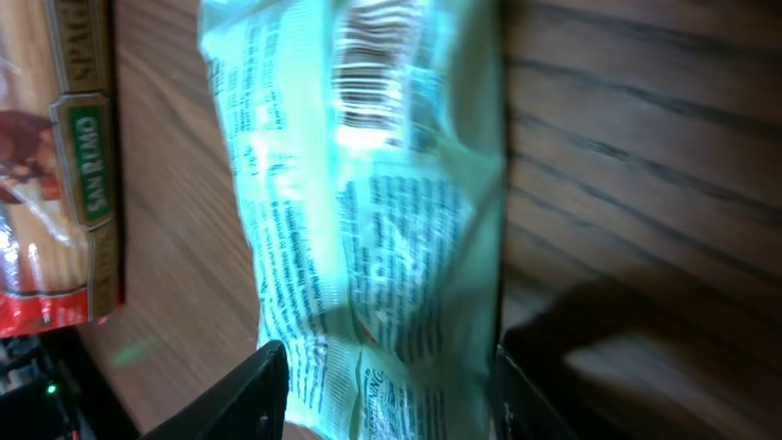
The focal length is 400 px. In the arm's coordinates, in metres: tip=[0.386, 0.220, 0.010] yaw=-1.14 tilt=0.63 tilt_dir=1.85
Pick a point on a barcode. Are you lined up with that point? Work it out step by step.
Barcode: pixel (375, 47)
Where the gripper would land if lowered straight down: (386, 363)
Error right in the picture ≈ 0.001 m
Error up in the picture ≈ 0.070 m
Picture right, in the arm's axes = (cos(yaw), sin(yaw)) = (cos(-1.14), sin(-1.14)) = (0.418, -0.909)
Picture up, in the arm's axes = (-sin(yaw), cos(yaw)) = (0.909, 0.418)
Move = error right × picture right + error up × picture up = 0.001 × (0.418, -0.909) + 0.070 × (0.909, 0.418) = (0.064, 0.028) m
New position = tip + move = (0.386, 0.220) + (0.064, 0.028) = (0.450, 0.248) m
Length of the move = √(0.064² + 0.028²) = 0.070 m
Lined up (within 0.02 m)? 0.070 ≥ 0.02, so no
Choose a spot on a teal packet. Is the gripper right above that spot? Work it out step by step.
Teal packet: pixel (357, 89)
Where the gripper would land if lowered straight down: (386, 363)
Error right in the picture ≈ -0.002 m
Error up in the picture ≈ 0.063 m
Picture right, in the arm's axes = (cos(yaw), sin(yaw)) = (cos(-1.14), sin(-1.14)) = (0.418, -0.909)
Picture up, in the arm's axes = (-sin(yaw), cos(yaw)) = (0.909, 0.418)
Move = error right × picture right + error up × picture up = -0.002 × (0.418, -0.909) + 0.063 × (0.909, 0.418) = (0.056, 0.028) m
New position = tip + move = (0.386, 0.220) + (0.056, 0.028) = (0.442, 0.248) m
Length of the move = √(0.056² + 0.028²) = 0.063 m
Lined up (within 0.02 m)? 0.063 ≥ 0.02, so no
